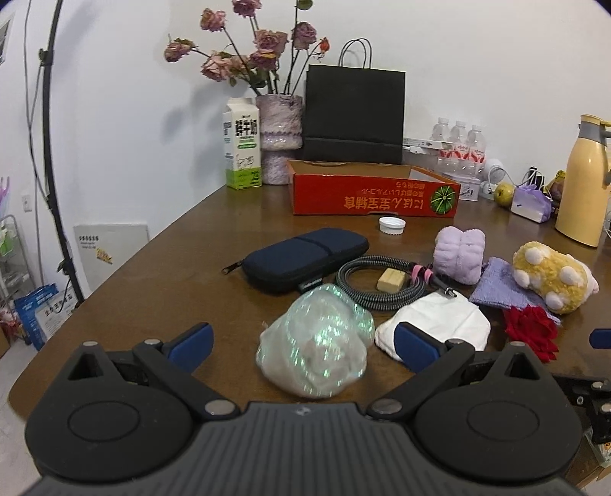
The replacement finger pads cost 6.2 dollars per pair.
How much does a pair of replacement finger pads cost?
A pair of replacement finger pads costs 6.2 dollars.

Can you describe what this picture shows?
A black robot gripper faces a brown table holding assorted items, including a shiny wrapped bundle, a dark zip case, a coiled cord, a white cloth, a red box and a vase of flowers.

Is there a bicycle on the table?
No, there isn't.

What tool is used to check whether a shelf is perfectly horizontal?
A spirit level

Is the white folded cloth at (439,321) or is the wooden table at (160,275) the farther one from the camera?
wooden table

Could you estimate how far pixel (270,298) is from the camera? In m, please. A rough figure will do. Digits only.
0.26

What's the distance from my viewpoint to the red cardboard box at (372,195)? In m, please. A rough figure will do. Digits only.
0.48

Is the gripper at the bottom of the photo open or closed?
The gripper is open, with its fingers spread apart.

